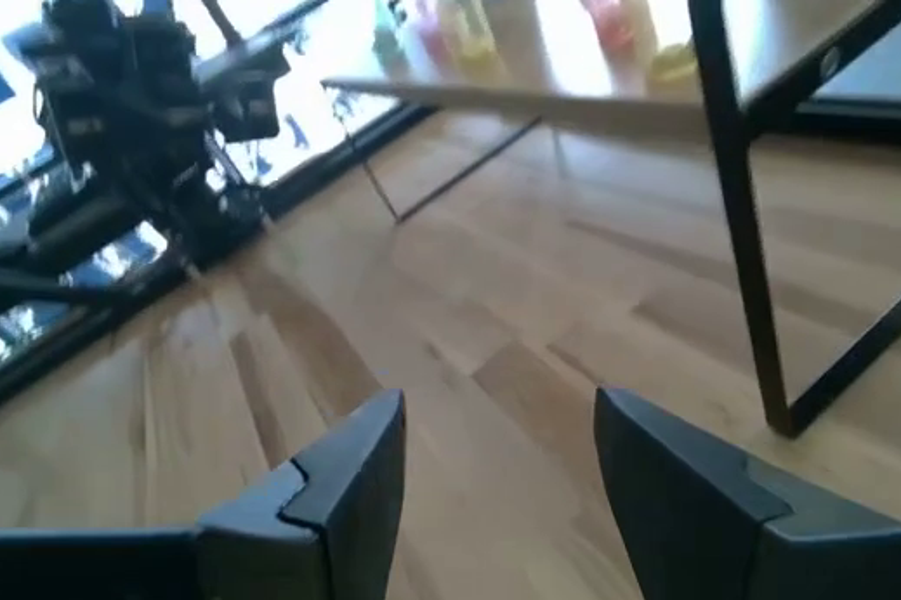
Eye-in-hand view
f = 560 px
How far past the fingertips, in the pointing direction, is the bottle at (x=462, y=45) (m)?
0.243m
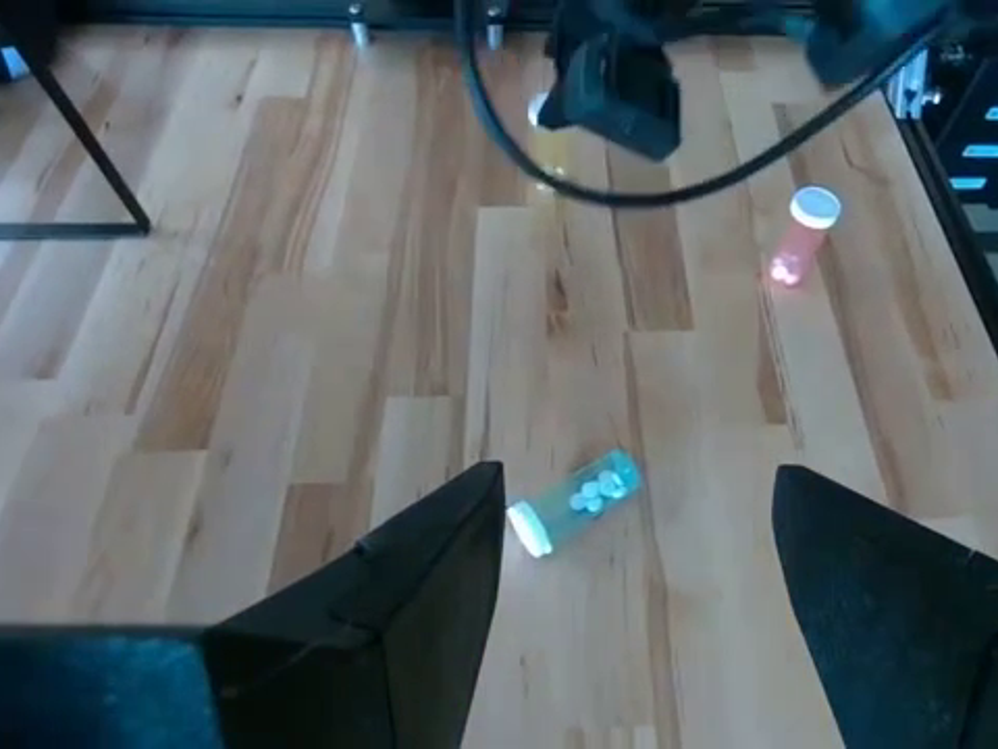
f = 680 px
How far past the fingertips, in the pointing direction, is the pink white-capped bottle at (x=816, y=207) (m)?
0.292m
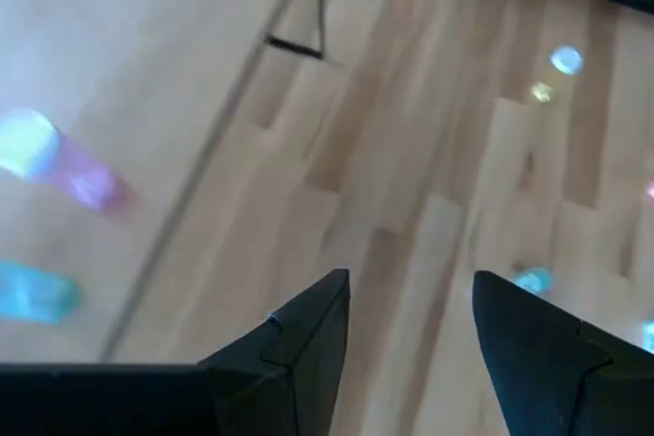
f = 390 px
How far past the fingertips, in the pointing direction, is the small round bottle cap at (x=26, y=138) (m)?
0.078m
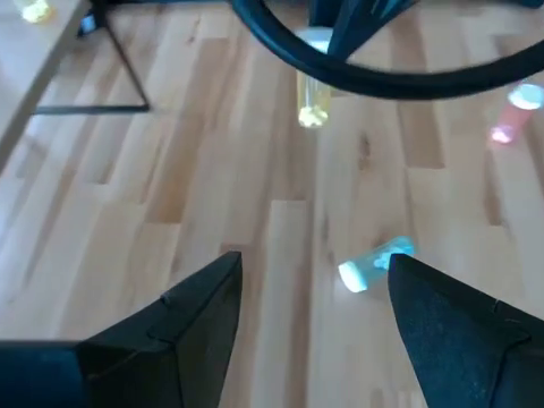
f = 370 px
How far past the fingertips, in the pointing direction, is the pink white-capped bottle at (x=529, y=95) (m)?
0.257m
